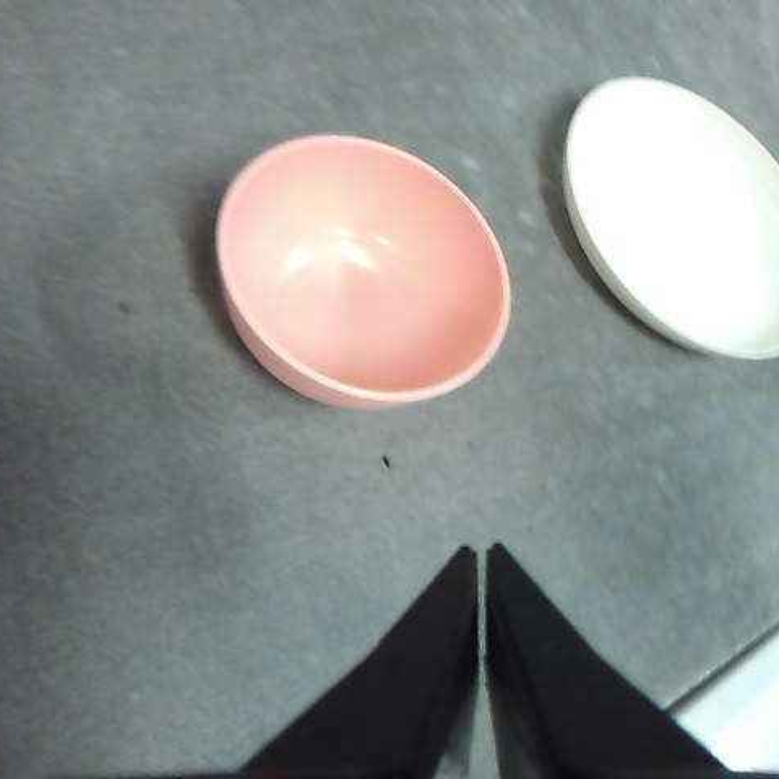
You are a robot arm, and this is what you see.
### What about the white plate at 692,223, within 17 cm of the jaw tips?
no

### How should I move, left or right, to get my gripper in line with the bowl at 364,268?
left

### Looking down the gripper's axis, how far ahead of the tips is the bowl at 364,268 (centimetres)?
roughly 24.2 cm

